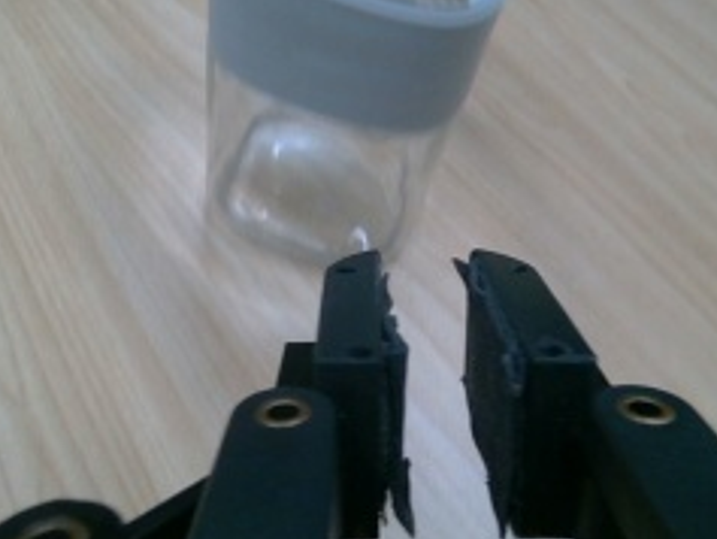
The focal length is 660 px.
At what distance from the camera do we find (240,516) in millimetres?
57

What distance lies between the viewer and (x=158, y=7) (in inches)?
11.25

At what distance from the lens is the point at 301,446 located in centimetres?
6.6

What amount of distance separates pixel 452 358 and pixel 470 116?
0.120 metres

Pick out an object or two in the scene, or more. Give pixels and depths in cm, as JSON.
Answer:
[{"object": "jar", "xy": [343, 65], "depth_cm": 17.0}]

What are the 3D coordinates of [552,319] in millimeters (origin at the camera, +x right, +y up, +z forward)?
(25, -6, 83)

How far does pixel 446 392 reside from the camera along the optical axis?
0.691 feet

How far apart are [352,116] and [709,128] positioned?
0.723ft

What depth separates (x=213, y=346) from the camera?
20.5cm

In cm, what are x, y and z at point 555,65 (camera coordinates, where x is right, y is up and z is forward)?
(9.7, 10.1, 32.0)

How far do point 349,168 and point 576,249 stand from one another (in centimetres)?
9.5

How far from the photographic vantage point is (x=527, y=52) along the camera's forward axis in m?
0.321

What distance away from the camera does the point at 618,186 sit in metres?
0.280

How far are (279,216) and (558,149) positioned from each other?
13.2 cm

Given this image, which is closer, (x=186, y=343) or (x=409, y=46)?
(x=409, y=46)

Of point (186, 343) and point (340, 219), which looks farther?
point (340, 219)

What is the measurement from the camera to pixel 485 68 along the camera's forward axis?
308 millimetres

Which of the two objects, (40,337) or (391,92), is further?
(40,337)
